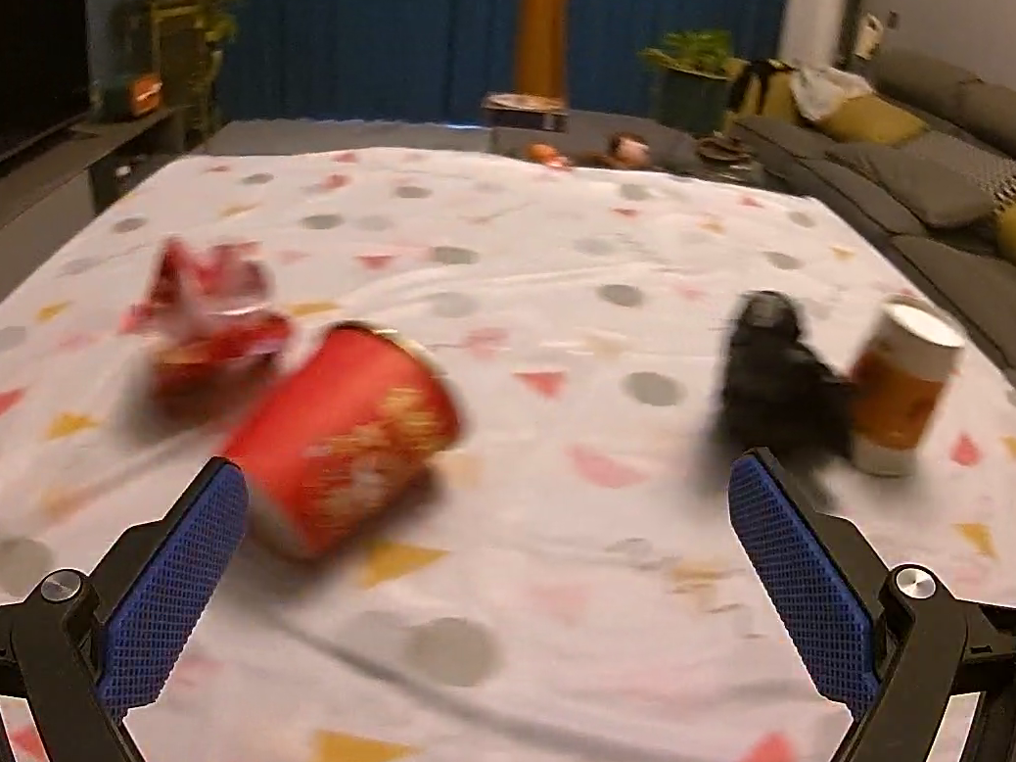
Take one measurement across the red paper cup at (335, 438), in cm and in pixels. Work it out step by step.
True span ≈ 6.2 cm
Edges: (282, 382), (392, 499)
Span in pixels = √((392 - 282)² + (499 - 382)²) = 161 px
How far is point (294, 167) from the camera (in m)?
0.603
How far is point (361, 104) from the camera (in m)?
3.179
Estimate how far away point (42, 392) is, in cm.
26.5
